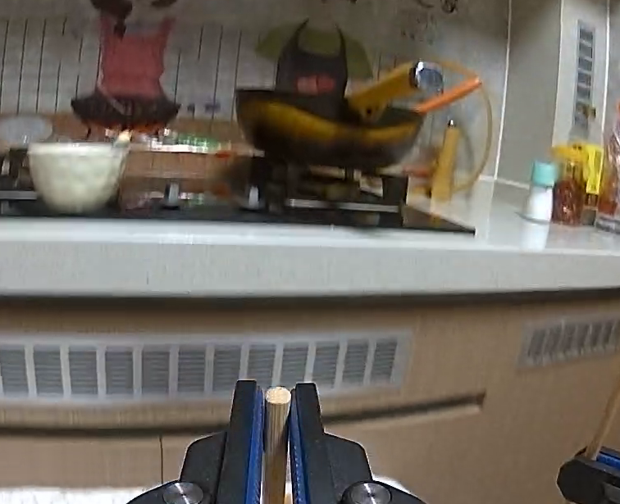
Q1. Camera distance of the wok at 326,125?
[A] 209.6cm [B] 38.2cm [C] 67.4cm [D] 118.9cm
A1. C

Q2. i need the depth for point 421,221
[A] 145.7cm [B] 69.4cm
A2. B

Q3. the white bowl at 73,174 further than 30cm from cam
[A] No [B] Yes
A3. B

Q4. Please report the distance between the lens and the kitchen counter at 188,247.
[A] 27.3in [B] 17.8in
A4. B

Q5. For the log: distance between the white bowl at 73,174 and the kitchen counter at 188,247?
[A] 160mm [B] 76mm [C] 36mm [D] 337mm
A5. A

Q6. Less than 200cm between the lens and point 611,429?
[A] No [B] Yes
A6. B

